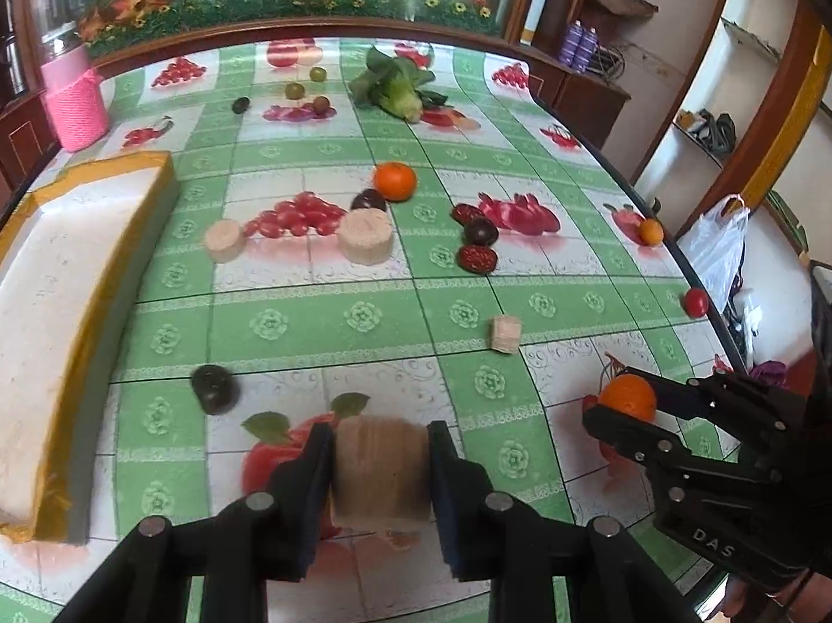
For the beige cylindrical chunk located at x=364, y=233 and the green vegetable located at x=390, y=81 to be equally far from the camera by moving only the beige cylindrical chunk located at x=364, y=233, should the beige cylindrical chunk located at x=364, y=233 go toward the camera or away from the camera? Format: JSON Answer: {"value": "away from the camera"}
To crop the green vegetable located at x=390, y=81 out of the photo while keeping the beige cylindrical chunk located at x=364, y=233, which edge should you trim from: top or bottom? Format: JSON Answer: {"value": "top"}
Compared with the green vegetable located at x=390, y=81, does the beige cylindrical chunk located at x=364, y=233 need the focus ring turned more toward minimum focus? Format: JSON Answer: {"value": "yes"}
